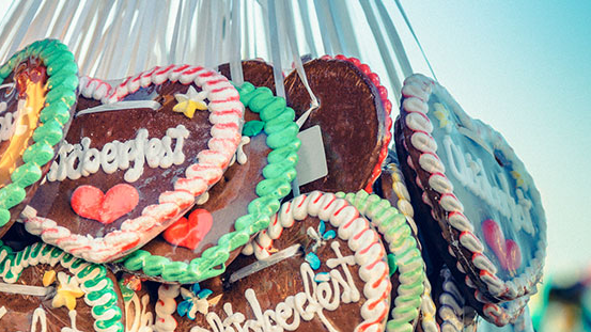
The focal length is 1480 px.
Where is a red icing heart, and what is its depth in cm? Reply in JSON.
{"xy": [104, 202], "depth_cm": 97.8}
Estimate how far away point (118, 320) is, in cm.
98.7
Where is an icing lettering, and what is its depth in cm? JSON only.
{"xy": [278, 316], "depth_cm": 100.0}
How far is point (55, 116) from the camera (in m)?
0.95
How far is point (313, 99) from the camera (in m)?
1.07
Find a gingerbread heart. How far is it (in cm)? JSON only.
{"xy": [284, 322], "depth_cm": 100.0}
